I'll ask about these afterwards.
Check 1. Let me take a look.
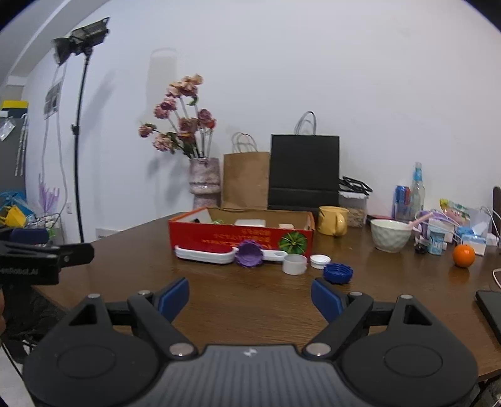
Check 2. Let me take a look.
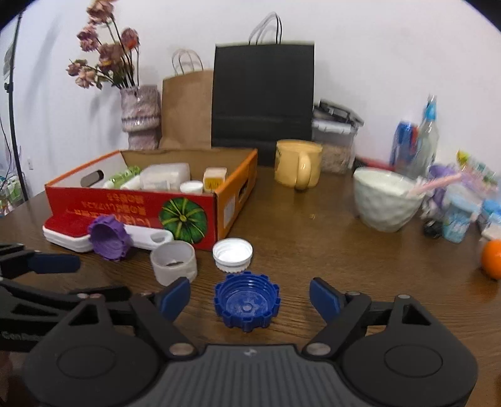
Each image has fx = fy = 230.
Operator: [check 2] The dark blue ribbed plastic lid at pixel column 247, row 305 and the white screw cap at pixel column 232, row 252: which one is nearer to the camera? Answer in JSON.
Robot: {"answer": "dark blue ribbed plastic lid"}
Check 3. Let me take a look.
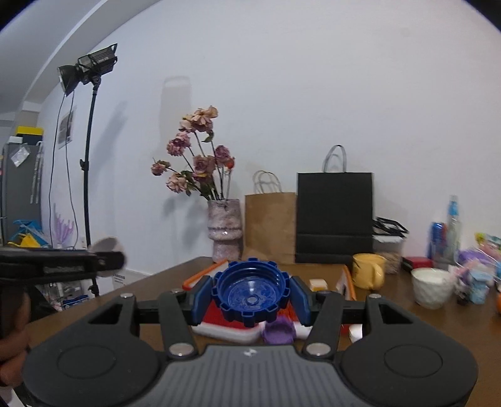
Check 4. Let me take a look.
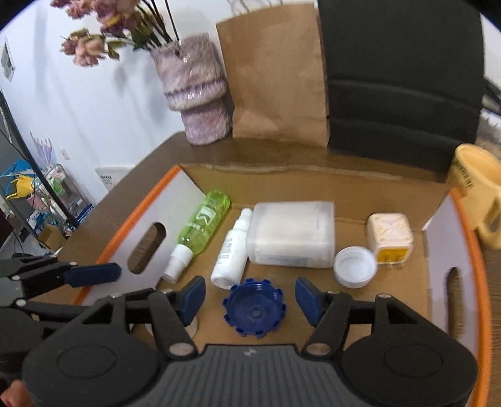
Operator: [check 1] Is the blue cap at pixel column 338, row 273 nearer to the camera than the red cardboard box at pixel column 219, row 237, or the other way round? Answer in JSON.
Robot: {"answer": "blue cap"}
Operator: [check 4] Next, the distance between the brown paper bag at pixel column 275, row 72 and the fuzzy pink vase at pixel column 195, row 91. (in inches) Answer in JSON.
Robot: {"answer_in": 6}
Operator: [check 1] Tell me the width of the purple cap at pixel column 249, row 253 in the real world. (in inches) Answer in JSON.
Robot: {"answer_in": 2}
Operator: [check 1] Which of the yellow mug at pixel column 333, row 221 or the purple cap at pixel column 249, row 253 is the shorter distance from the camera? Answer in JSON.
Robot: {"answer": "purple cap"}
